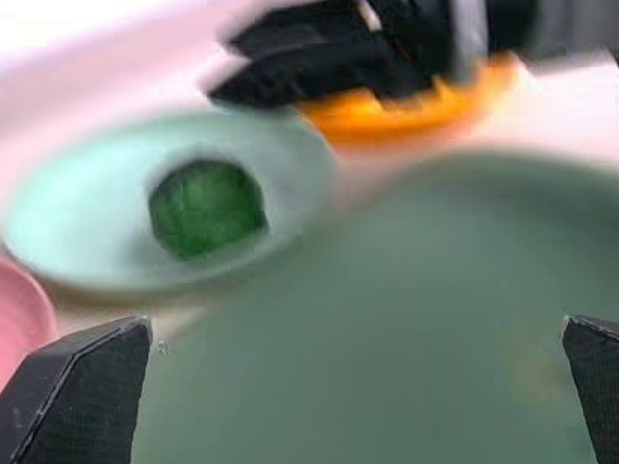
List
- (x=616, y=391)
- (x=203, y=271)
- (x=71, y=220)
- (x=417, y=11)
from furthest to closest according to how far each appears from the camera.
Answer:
(x=71, y=220)
(x=203, y=271)
(x=417, y=11)
(x=616, y=391)

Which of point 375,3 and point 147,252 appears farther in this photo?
point 147,252

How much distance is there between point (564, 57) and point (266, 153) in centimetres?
19.0

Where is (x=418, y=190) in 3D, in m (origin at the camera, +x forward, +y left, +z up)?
(0.351, -0.064, 0.024)

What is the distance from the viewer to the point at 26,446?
6.0 cm

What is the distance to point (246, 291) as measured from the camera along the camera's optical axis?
0.293 m

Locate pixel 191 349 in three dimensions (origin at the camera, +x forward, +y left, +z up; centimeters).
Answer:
(26.2, 5.3, -5.3)

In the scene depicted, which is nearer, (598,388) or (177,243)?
(598,388)

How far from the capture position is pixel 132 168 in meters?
0.408

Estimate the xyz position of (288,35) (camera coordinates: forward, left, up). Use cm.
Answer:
(27.1, 0.9, 8.7)

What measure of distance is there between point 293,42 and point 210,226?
4.01 inches

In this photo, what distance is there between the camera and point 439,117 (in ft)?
1.328

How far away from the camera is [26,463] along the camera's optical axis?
59mm

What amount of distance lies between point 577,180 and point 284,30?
18.4cm

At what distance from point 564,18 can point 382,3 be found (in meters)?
0.081

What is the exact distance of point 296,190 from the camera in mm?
359

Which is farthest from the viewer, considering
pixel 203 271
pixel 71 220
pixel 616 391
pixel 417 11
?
pixel 71 220

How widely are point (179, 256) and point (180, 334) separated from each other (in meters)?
0.057

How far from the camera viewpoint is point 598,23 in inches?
10.27

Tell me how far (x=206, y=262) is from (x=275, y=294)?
0.038 metres

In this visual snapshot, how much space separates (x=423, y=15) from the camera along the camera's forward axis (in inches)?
9.72

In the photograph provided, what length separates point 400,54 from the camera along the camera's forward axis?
257 millimetres
